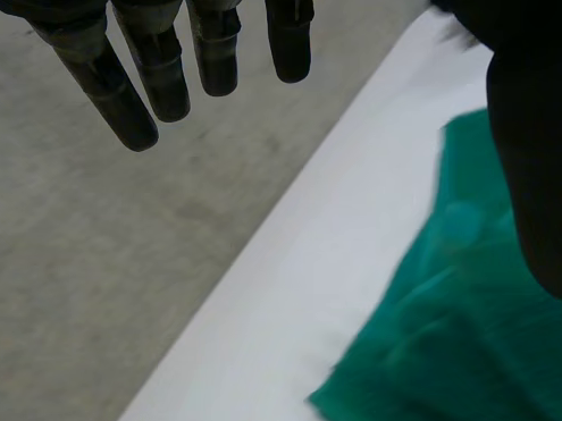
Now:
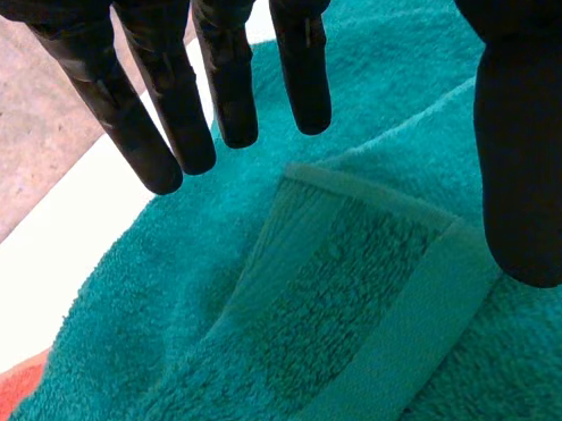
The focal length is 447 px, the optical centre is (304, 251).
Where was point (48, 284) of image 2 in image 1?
[201, 401]
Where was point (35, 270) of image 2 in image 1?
[190, 389]
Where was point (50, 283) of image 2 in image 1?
[203, 400]
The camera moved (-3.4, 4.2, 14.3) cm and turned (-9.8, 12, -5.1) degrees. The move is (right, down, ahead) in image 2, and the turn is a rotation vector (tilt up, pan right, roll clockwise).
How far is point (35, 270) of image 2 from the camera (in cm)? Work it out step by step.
In image 1: (190, 389)
Lens distortion: small
Corrected for the turn = (190, 389) rotated by (9.8, -12, 5.1) degrees = (80, 301)
Shift in x = 80 - 35 = 45 px
Pixels from centre = 80 - 304 = -224 px
Depth = (focal length · move right - pixels from centre · move ahead) / shift = (447 · (-3.4) - (-224) · 14.3) / 45 = (-1519.8 - (-3203.2)) / 45 = 1683.4 / 45 = 37.4 cm
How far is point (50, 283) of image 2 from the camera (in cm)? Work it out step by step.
In image 1: (203, 400)
Lens distortion: small
Corrected for the turn = (203, 400) rotated by (9.8, -12, 5.1) degrees = (94, 313)
Shift in x = 94 - 50 = 44 px
Pixels from centre = 94 - 304 = -210 px
Depth = (focal length · move right - pixels from centre · move ahead) / shift = (447 · (-3.4) - (-210) · 14.3) / 44 = (-1519.8 - (-3003)) / 44 = 1483.2 / 44 = 33.7 cm
